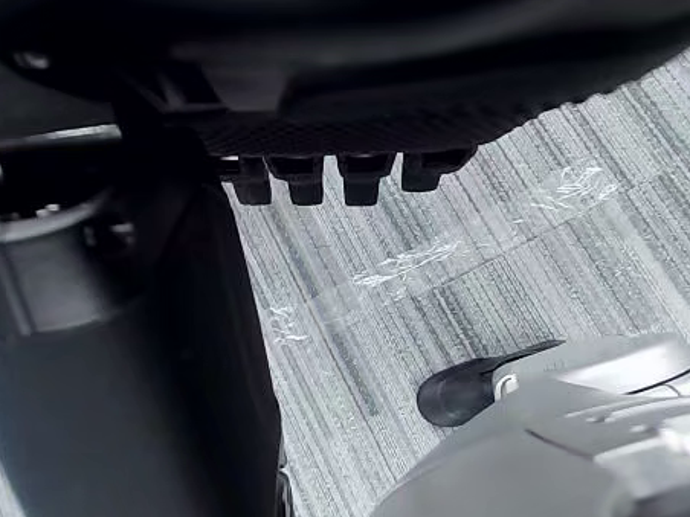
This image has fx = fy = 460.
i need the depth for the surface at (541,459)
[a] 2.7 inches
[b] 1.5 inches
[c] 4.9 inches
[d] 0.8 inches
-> c
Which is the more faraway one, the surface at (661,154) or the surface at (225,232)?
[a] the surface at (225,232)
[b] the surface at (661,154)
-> b
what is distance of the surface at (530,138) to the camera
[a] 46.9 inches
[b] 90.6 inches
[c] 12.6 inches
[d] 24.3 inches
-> d
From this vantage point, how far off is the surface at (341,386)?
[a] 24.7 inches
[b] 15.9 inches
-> a
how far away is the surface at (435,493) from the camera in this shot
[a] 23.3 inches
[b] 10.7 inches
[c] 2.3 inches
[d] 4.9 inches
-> d
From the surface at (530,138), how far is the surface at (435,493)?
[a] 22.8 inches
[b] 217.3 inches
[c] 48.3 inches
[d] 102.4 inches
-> a
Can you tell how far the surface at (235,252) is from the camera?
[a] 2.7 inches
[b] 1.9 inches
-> a
